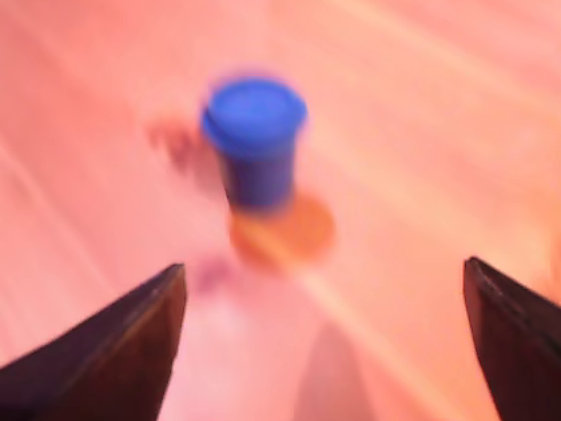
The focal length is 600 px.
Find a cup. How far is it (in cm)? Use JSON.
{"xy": [254, 116], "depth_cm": 19.3}
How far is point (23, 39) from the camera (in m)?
0.304
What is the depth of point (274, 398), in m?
0.167
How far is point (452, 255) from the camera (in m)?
0.202
